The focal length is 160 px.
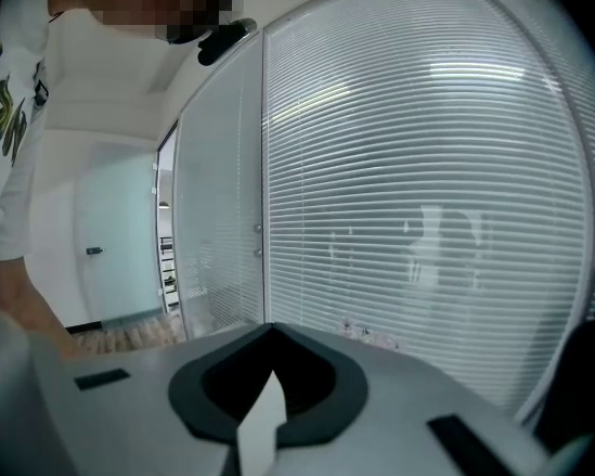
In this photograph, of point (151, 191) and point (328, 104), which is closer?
point (328, 104)

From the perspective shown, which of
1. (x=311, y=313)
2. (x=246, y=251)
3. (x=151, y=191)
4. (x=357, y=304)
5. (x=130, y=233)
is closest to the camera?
(x=357, y=304)

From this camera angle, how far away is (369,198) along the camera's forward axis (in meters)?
0.43

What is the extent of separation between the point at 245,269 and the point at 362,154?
2.075 ft

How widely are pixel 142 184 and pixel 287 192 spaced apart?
2.28m

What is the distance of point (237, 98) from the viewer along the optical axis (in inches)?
27.57

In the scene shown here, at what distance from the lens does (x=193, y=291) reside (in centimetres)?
106.3

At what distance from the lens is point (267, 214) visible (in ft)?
2.04

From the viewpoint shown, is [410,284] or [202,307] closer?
[410,284]

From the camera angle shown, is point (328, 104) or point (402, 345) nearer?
point (402, 345)

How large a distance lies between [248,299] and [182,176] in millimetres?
1115

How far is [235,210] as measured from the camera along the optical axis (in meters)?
0.73

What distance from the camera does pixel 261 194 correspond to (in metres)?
0.63

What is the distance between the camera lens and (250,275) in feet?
2.26

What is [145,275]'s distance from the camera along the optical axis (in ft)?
5.38

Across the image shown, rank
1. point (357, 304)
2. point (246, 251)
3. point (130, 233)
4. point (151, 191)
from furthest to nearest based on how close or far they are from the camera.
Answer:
point (151, 191) → point (130, 233) → point (246, 251) → point (357, 304)

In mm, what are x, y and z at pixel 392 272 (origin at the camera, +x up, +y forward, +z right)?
(-90, 403, 255)

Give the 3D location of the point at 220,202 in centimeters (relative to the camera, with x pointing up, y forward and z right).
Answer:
(19.1, 79.4, -40.0)

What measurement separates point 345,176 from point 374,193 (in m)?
0.10

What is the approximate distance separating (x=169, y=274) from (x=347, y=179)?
2.65 meters

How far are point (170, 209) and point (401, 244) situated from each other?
1724mm

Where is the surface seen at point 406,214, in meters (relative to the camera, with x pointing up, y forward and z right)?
(0.062, 0.379, 0.279)

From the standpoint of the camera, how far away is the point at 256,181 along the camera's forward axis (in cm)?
64.6
